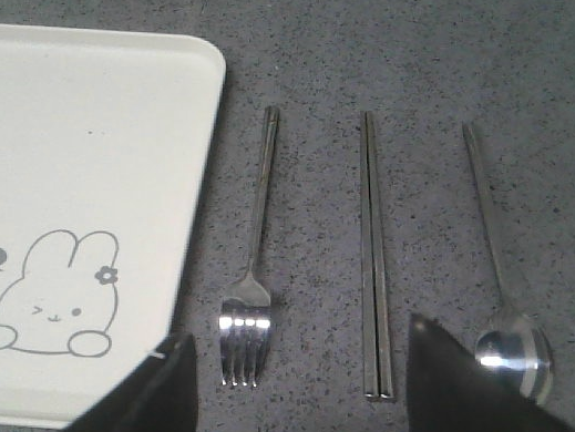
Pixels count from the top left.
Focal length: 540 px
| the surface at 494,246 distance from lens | 0.297 metres |
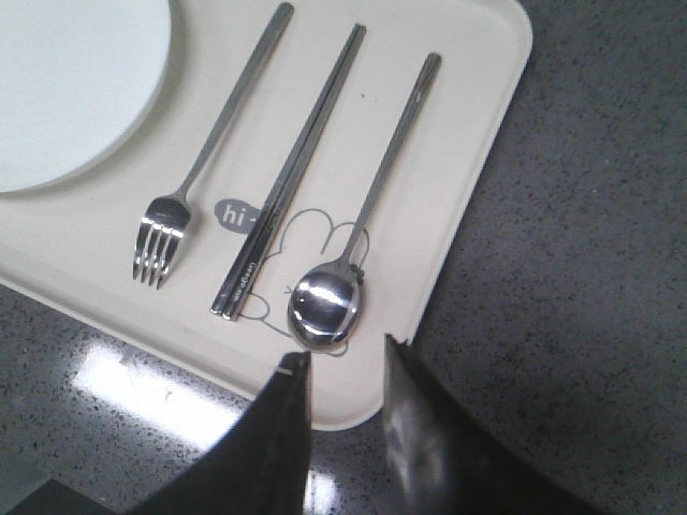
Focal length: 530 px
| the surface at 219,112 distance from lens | 0.314 metres |
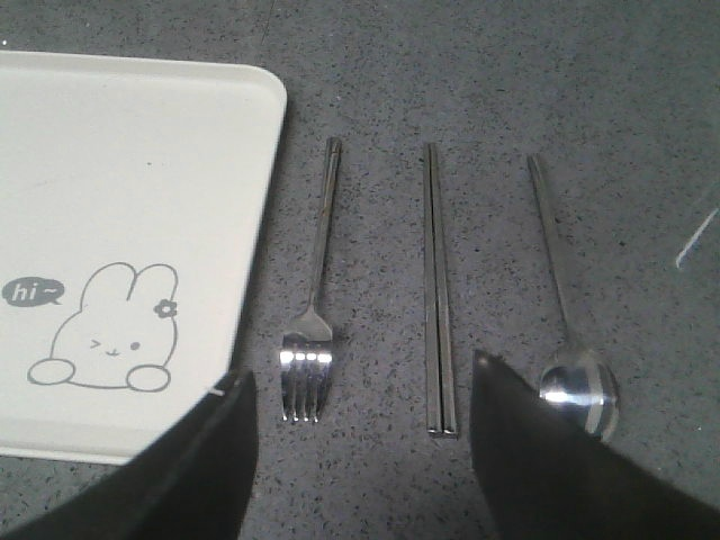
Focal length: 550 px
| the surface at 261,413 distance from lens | 0.259 metres |
